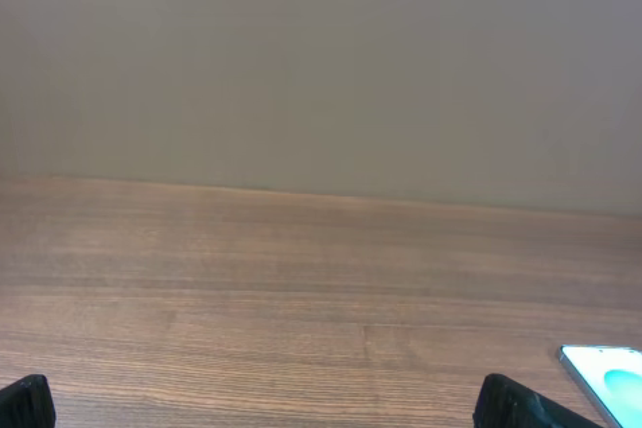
the phone fingertip range: 36 centimetres
